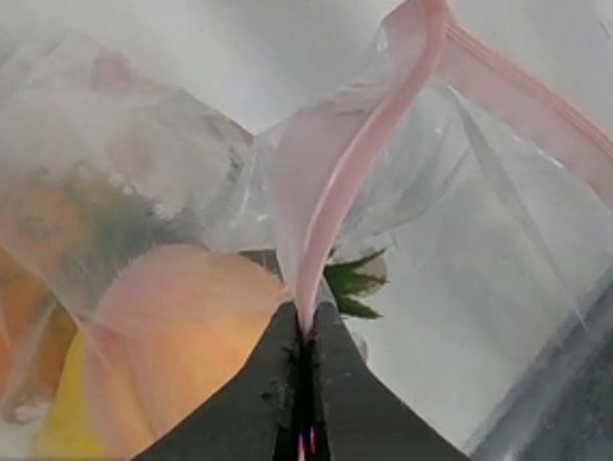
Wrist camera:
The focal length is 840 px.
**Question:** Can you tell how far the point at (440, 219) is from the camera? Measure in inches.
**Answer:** 21.2

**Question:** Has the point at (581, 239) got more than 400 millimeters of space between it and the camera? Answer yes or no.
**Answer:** yes

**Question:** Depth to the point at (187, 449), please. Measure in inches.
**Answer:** 3.4

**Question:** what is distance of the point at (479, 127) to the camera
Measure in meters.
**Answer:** 0.557

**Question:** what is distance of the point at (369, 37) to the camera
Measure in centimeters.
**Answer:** 51.8

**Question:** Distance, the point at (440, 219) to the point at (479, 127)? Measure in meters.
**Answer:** 0.070

